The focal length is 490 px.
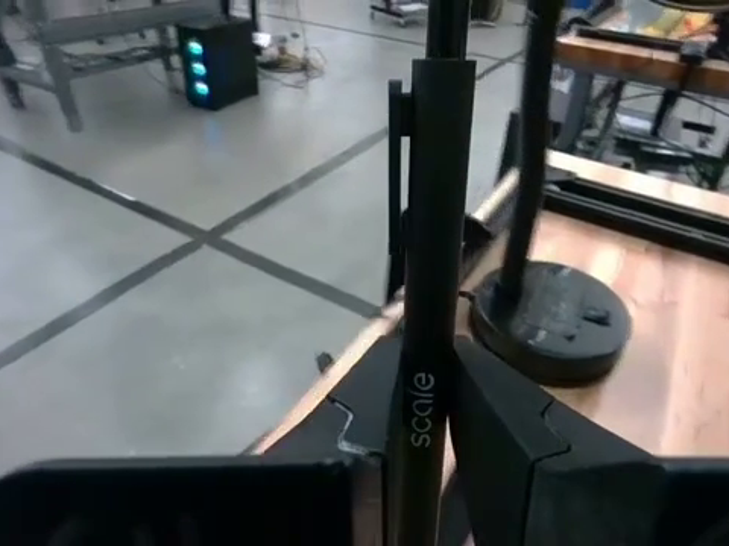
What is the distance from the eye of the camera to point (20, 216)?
216.4 cm

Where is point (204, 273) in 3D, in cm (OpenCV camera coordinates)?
(-59.9, 0.4, 187.8)

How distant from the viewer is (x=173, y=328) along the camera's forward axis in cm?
164.1

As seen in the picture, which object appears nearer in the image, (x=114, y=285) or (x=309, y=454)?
(x=309, y=454)

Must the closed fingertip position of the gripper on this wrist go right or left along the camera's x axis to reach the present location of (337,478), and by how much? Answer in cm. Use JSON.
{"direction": "left", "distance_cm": 1.7}

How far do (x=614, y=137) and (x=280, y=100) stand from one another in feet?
7.18

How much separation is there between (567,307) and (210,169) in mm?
2464

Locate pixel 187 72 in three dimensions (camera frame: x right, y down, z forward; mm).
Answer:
(-1143, -1303, 3241)

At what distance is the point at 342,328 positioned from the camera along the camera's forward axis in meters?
1.66

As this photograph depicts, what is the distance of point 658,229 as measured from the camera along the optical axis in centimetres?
52.5

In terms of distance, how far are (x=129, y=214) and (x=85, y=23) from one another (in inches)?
55.80

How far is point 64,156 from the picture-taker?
2.64m

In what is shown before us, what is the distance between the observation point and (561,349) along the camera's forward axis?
35.9cm

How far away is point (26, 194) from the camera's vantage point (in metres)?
2.32

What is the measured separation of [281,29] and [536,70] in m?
4.91

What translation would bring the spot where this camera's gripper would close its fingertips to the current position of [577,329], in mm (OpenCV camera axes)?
(151, 25, 266)

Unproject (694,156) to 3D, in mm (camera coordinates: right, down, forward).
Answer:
(1590, -559, 2275)

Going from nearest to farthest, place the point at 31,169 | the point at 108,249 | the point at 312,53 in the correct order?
the point at 108,249 → the point at 31,169 → the point at 312,53

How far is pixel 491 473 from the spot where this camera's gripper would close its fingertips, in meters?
0.04

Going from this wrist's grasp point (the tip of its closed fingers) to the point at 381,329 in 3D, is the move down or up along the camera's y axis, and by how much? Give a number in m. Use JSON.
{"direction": "down", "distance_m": 0.026}

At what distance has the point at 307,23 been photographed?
16.606 ft

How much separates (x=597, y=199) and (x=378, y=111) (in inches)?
116.69

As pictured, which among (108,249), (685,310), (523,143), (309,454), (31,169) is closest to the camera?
(309,454)

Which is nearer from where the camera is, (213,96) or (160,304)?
(160,304)

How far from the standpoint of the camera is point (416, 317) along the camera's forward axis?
0.09 meters

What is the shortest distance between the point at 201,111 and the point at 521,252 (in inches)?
128.84
